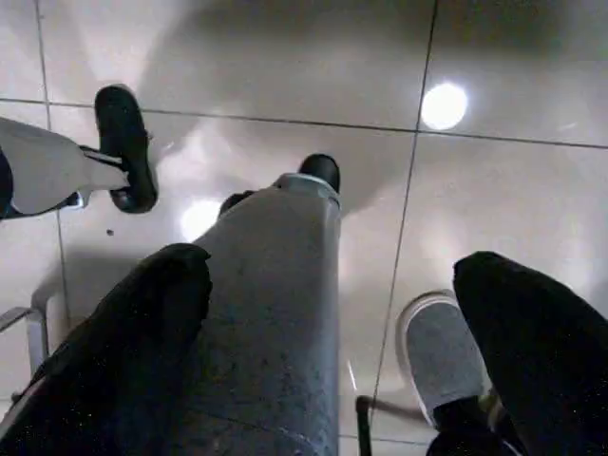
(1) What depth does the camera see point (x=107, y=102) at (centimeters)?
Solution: 47.9 cm, roughly.
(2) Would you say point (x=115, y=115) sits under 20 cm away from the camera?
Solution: no
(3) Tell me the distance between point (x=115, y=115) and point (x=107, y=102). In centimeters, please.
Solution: I get 2.0 cm.
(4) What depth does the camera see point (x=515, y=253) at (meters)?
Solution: About 0.527 m from the camera.
